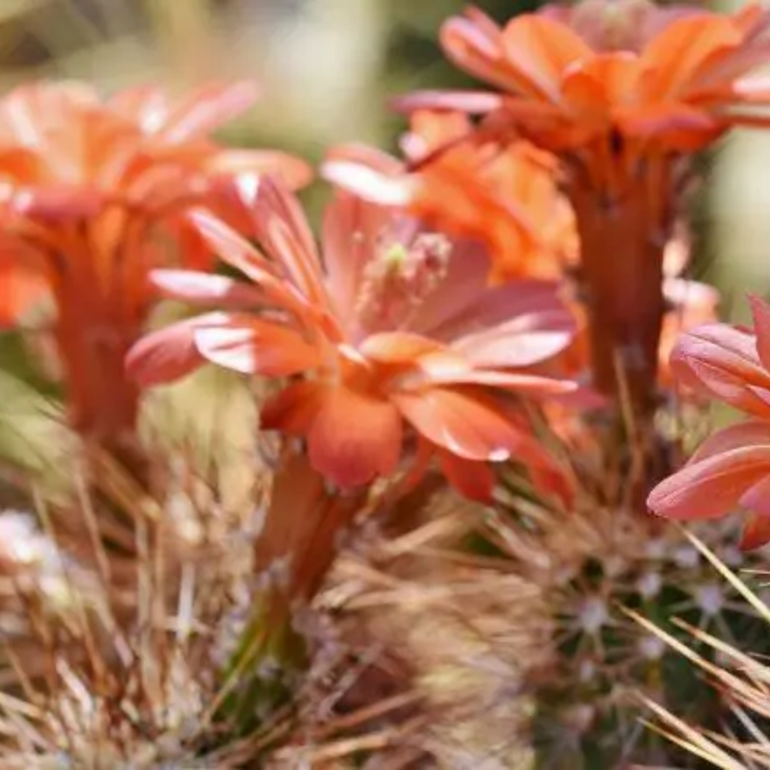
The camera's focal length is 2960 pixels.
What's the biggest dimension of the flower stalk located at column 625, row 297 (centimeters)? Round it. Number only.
4
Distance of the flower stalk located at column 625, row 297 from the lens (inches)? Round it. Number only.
15
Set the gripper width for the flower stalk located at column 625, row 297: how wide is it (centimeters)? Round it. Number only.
1
